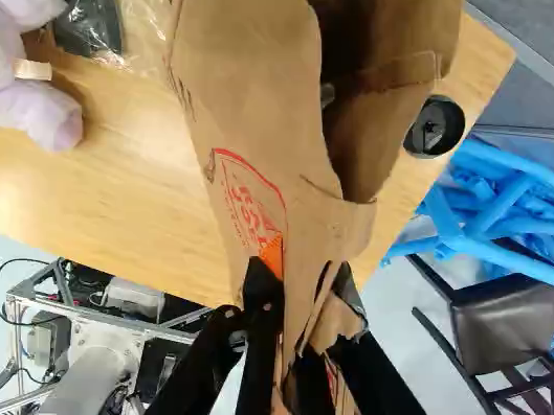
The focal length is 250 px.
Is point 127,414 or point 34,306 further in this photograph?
point 127,414

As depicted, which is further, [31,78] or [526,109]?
[526,109]

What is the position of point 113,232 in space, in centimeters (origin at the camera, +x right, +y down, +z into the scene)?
(-27.3, 4.3, 42.5)

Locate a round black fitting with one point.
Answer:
(433, 125)

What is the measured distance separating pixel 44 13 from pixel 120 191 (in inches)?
9.35

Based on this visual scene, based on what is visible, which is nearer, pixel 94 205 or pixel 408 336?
pixel 94 205

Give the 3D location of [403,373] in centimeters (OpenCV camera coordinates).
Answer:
(82.3, 108.5, 158.3)

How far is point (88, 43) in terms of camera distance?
0.331m

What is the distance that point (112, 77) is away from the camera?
1.156 feet

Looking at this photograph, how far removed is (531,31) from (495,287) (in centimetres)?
85.3

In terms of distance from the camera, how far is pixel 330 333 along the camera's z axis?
0.111 meters

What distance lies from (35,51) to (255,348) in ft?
1.581

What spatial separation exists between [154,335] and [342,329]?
73.6 cm

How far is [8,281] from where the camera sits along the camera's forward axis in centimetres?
125.2

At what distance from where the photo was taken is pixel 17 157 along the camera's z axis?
1.263ft

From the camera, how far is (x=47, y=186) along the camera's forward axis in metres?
0.399

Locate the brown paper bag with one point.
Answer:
(243, 84)

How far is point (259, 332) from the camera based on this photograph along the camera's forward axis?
0.114m

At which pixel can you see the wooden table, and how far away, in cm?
(149, 182), 40.4 cm

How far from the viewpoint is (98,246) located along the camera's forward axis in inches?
16.97

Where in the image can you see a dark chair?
[504, 322]
